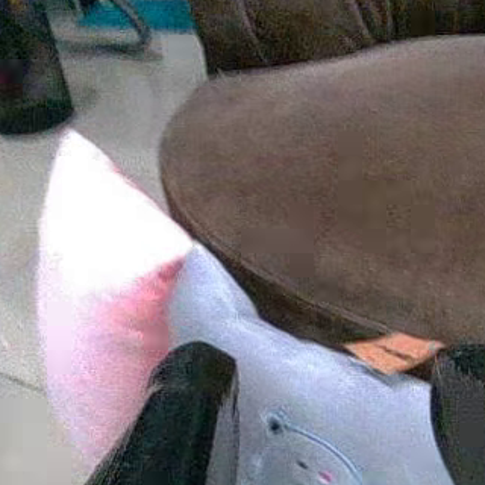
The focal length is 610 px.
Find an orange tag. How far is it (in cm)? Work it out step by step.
Location: (393, 353)
Endpoints: (361, 360), (441, 342)
Size in the image = √((441 − 361)² + (360 − 342)²) = 82 px
Actual size ≈ 5.0 cm
Depth = focal length × actual size / size in the image = 610 × 5.0 / 82 = 37.2 cm
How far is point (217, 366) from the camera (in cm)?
8.8
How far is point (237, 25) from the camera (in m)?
0.638
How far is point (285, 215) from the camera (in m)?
0.445
